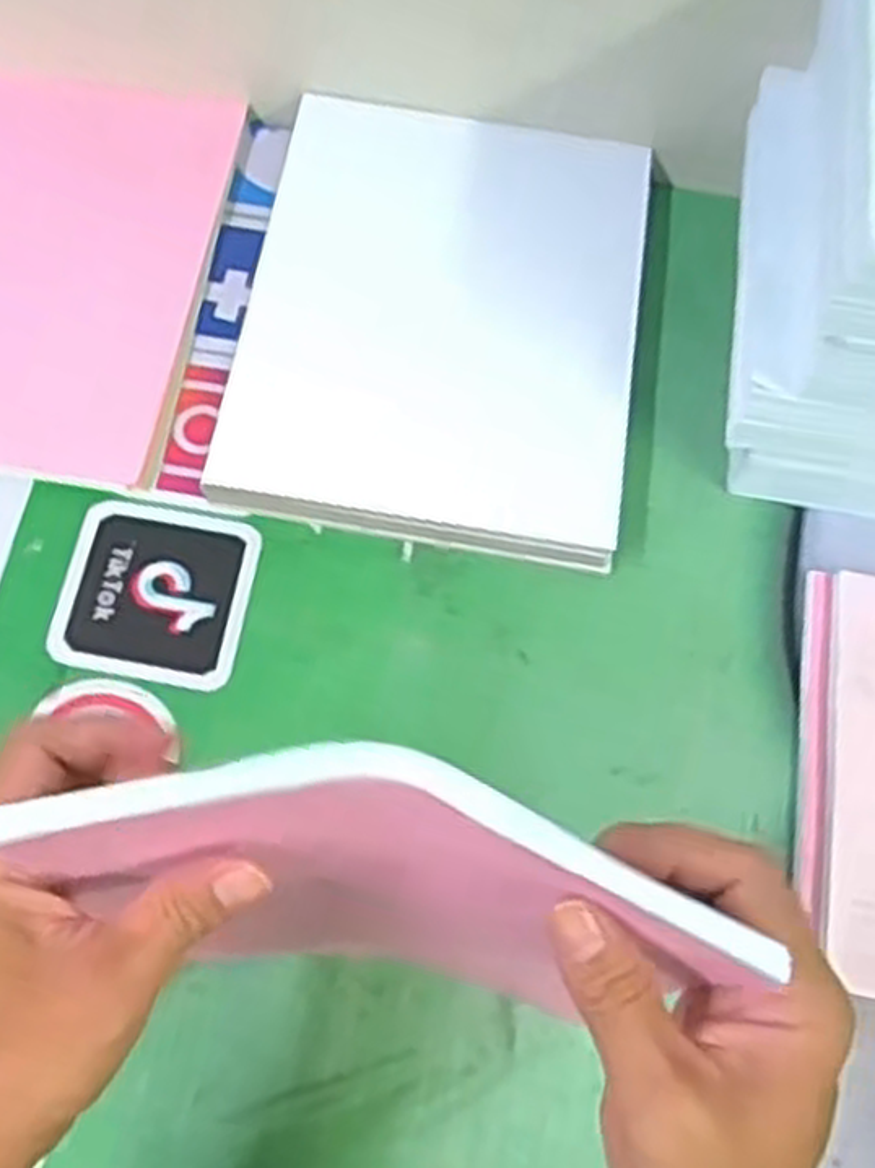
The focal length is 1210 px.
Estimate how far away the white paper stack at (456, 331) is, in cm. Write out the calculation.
Edge pixels: (474, 119), (404, 539)
Real size ≈ 23.8 cm
Size in the image = √((474 - 404)² + (539 - 119)²) = 426 px
Depth = focal length · real size / size in the image = 1210 · 23.8 / 426 = 67.6 cm
